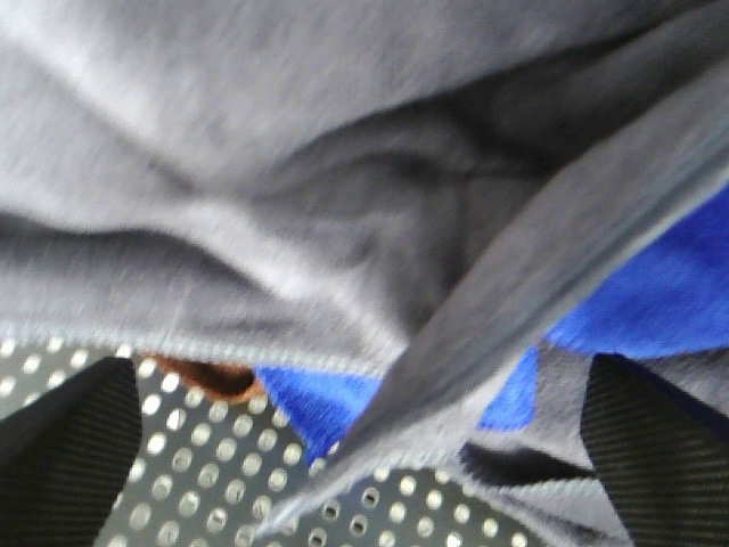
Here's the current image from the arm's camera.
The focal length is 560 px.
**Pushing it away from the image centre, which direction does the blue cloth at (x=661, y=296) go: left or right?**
right

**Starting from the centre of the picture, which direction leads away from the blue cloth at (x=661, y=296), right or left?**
left

